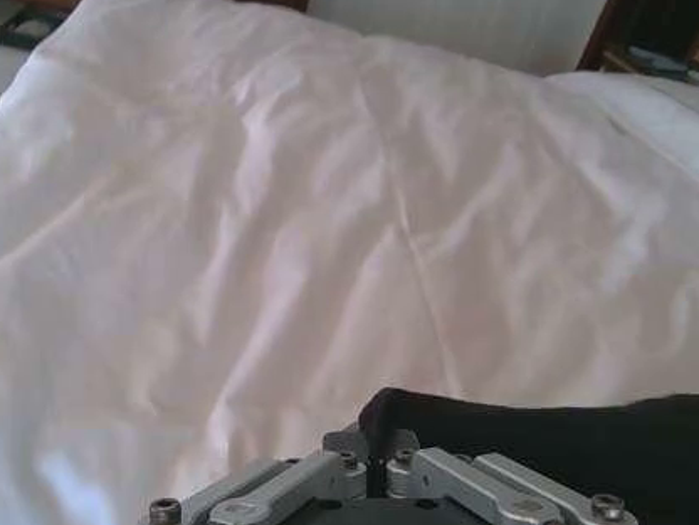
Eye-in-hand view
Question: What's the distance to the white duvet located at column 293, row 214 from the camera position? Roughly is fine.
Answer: 71 centimeters

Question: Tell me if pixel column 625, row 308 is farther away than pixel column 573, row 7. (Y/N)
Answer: N

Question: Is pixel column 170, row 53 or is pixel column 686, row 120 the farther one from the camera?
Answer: Pixel column 686, row 120

